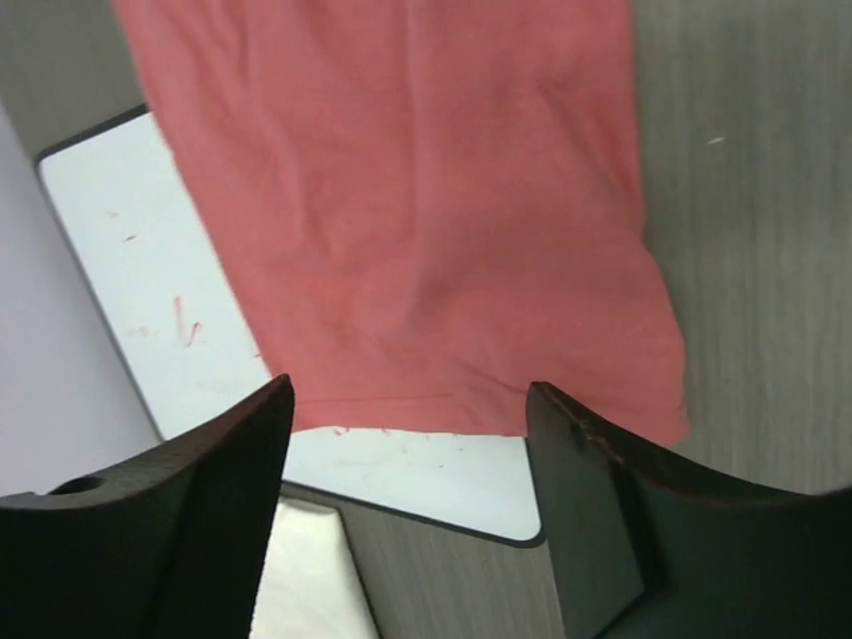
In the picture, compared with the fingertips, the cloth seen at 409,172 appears higher.
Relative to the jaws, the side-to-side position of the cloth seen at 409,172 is 0.4 centimeters left.
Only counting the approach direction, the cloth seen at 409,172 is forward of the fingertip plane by 13.0 centimeters.
